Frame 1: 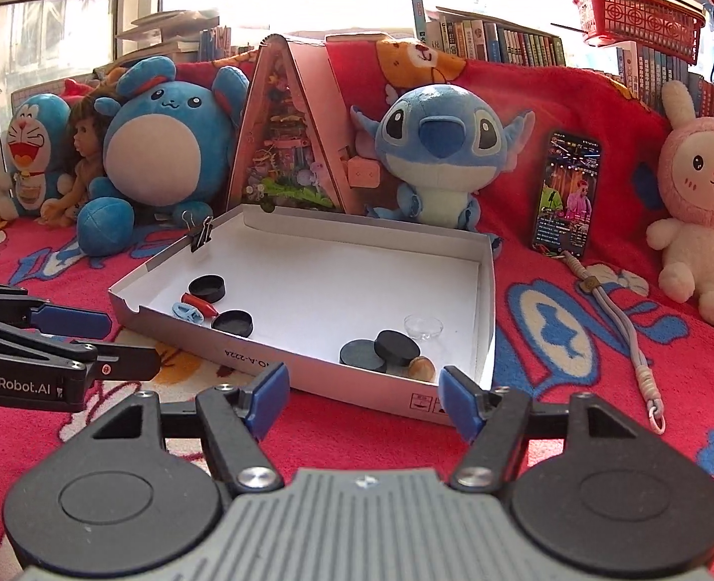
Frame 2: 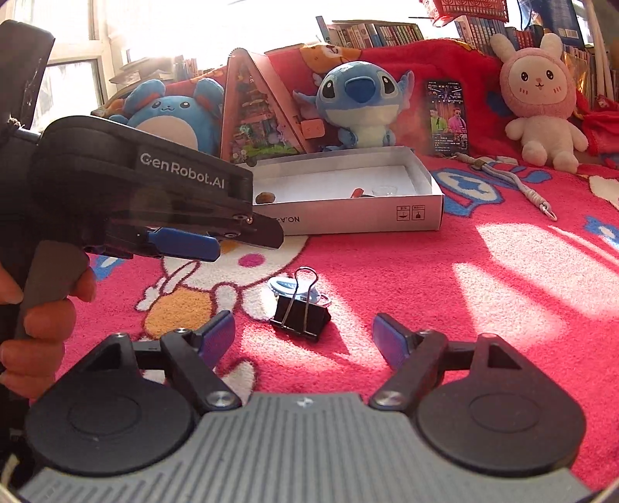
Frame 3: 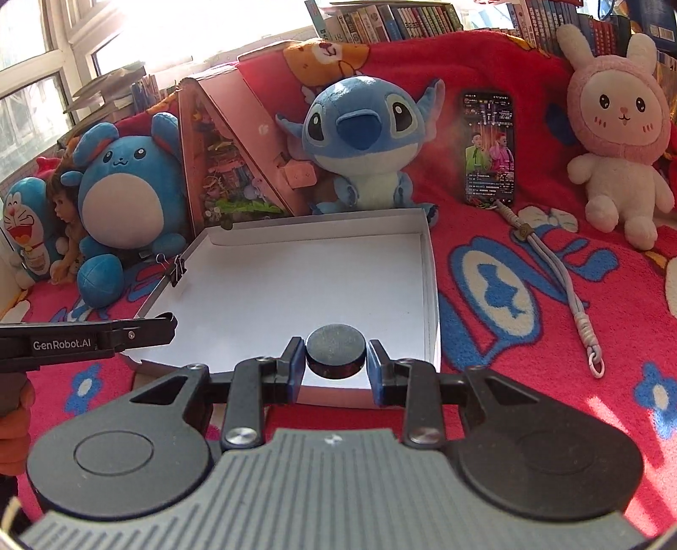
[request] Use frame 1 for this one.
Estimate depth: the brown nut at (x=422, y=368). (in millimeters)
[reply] Approximately 234 millimeters.
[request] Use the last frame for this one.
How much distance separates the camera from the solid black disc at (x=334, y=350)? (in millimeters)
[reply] Depth: 128 millimeters.
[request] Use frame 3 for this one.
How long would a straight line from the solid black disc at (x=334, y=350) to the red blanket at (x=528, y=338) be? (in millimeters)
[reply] They're about 191 millimeters apart.
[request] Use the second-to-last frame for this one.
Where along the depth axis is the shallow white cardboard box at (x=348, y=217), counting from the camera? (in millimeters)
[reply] The depth is 254 millimeters.
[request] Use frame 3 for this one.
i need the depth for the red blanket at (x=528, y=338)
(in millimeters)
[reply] The depth is 224 millimeters.
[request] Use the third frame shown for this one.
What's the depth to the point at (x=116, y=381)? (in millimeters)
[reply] Close to 265 millimeters.
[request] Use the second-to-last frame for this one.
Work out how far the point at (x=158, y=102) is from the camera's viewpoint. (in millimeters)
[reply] The point at (x=158, y=102) sits about 443 millimeters away.
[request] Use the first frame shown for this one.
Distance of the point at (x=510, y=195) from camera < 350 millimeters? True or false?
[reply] false
